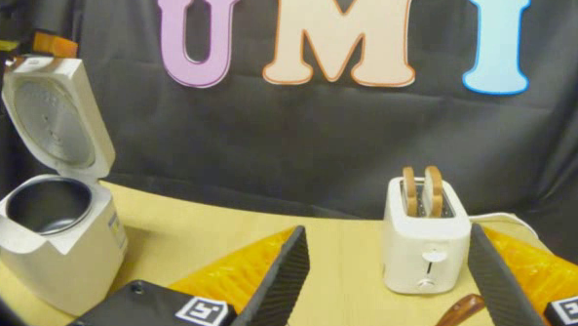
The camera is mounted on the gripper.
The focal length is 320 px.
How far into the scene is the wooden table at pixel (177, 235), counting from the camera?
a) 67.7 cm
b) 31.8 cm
a)
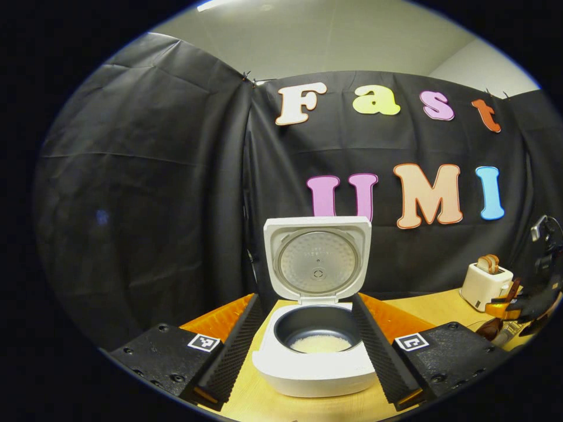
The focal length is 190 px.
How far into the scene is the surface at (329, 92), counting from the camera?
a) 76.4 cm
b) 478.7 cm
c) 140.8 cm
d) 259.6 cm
a)
